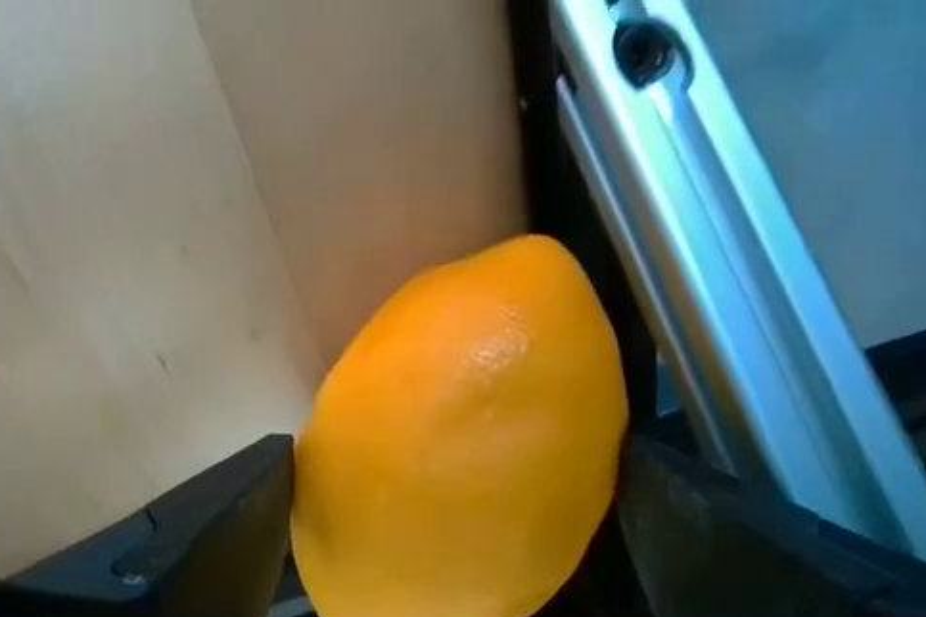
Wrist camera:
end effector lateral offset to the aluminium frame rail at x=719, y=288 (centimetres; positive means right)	3.9
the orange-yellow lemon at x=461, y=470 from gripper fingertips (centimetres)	1.6
